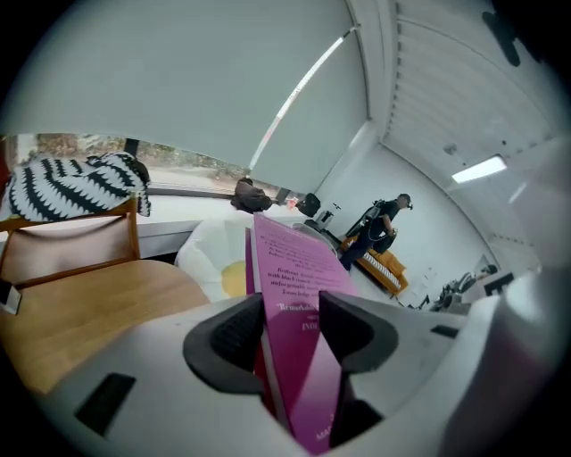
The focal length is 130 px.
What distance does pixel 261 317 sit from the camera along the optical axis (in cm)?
8.3

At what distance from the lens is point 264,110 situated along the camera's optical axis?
75.9cm

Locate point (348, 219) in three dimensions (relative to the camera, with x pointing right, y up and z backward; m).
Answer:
(1.472, 0.214, -3.138)

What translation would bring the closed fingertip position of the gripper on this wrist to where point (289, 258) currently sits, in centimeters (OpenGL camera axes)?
(-0.7, 2.5, -1.4)

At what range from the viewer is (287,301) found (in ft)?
0.32

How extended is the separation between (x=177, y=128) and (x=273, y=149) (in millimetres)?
758

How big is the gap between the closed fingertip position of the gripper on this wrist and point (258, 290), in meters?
0.03

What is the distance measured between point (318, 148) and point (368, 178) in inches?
78.21

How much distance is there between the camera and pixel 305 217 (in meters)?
2.32

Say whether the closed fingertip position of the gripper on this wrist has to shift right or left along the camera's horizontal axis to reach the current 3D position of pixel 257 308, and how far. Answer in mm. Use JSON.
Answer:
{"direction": "left", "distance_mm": 28}

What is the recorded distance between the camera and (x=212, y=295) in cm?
57.2

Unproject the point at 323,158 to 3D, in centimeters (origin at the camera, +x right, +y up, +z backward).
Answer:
(51.9, 102.8, -183.2)

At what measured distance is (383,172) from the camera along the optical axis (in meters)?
2.66

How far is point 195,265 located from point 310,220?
223.6 centimetres

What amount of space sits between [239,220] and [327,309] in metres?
0.92

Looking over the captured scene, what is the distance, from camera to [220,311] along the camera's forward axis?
0.203 ft

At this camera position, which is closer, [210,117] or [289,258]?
[289,258]

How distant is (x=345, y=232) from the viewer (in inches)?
126.20

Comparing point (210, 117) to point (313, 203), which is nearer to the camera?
point (210, 117)

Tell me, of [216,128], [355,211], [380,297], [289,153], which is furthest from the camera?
[355,211]

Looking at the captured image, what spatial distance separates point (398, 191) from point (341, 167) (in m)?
1.60

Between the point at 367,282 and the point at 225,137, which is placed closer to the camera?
the point at 225,137

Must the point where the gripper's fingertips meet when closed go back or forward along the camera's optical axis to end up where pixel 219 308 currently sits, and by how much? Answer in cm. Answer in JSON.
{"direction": "back", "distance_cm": 4.4}

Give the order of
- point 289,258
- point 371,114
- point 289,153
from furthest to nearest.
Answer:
point 371,114
point 289,153
point 289,258

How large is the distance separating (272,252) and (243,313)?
0.201 ft

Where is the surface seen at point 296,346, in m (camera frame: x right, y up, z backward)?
(0.006, -0.083, -0.076)

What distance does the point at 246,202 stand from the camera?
110.5cm
